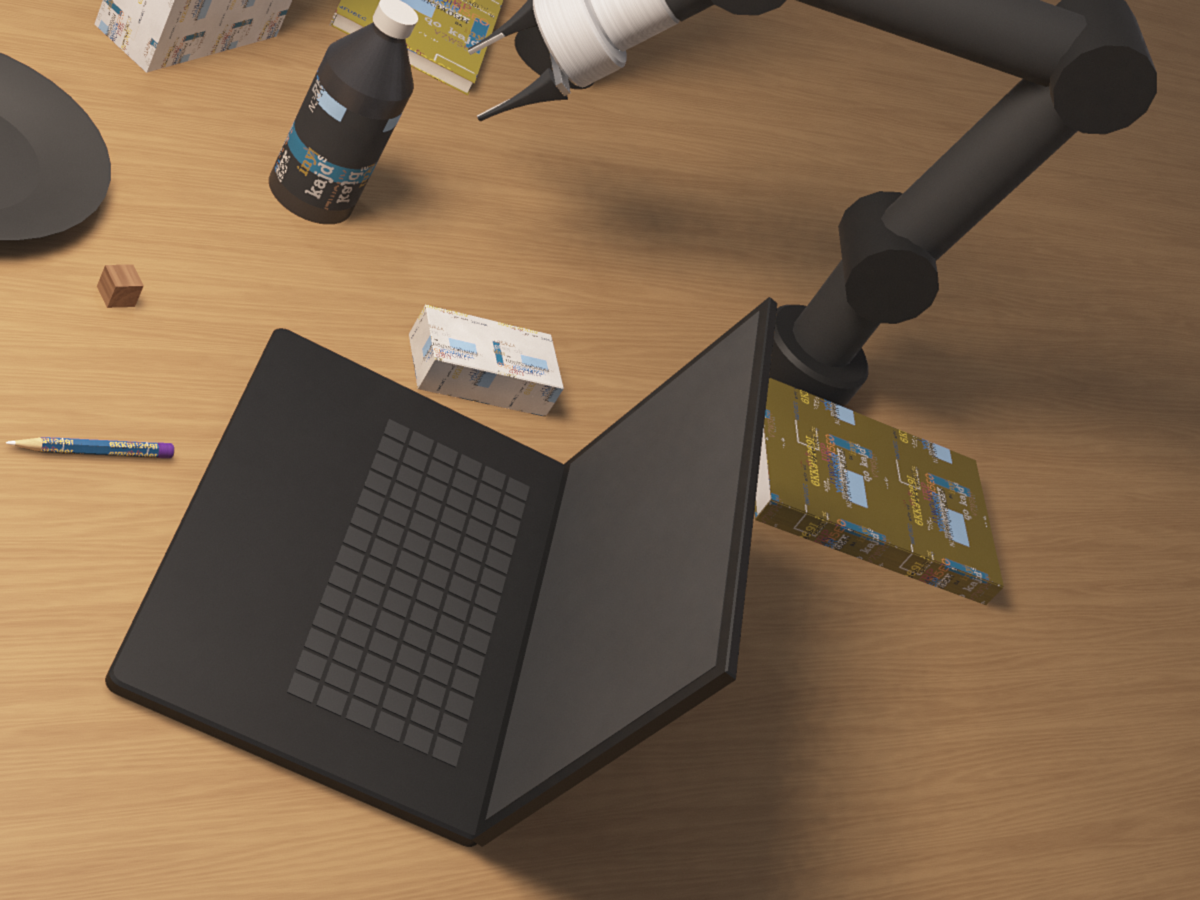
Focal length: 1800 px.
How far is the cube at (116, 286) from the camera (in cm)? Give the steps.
True size ≈ 3.2 cm
Edges: (97, 286), (143, 286)
Size in the image = 143 - 97 = 46 px
Depth = focal length · true size / size in the image = 1800 · 3.2 / 46 = 125.2 cm
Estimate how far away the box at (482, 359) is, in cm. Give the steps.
True size ≈ 11.4 cm
Edges: (411, 344), (560, 377)
Size in the image = √((560 - 411)² + (377 - 344)²) = 153 px
Depth = focal length · true size / size in the image = 1800 · 11.4 / 153 = 134.1 cm
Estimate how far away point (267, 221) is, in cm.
136.6
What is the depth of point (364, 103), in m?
1.32
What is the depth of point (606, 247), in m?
1.56
